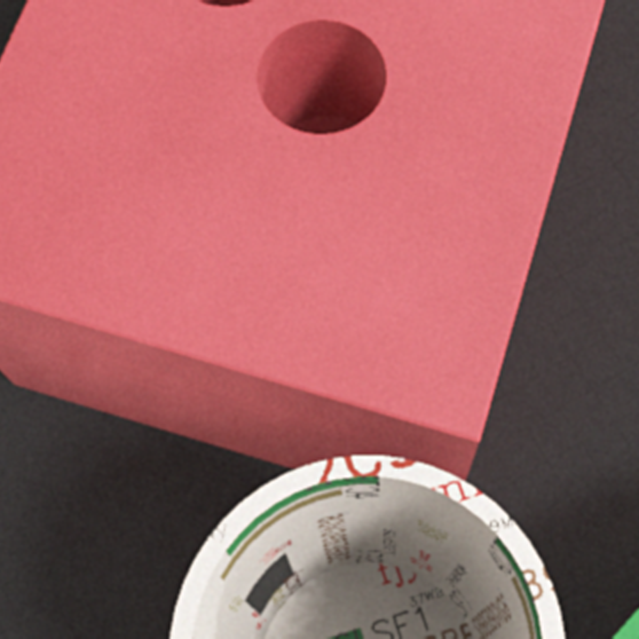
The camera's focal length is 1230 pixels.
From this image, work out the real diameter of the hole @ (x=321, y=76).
1 inch
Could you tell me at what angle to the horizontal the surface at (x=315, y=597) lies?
0°
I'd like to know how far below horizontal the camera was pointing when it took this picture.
71°
